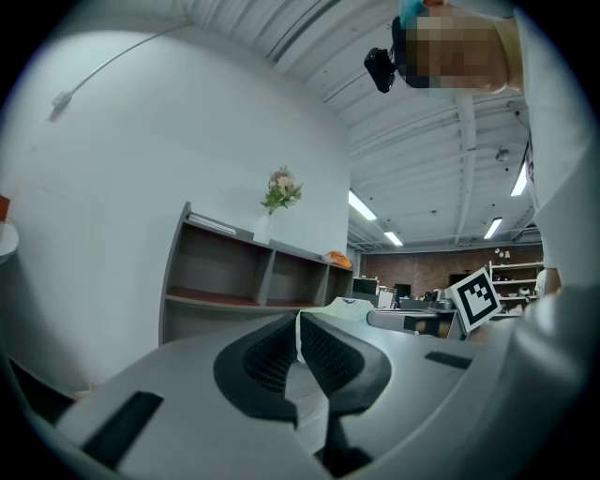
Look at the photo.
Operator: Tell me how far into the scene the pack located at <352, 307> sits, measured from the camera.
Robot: about 21.9 cm
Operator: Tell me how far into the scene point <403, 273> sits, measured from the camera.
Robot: about 381.0 cm
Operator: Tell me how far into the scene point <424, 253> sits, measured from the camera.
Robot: about 362.7 cm
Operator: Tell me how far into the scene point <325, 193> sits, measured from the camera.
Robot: about 94.9 cm
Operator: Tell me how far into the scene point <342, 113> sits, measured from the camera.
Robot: about 130.8 cm
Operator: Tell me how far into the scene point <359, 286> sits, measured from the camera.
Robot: about 256.0 cm
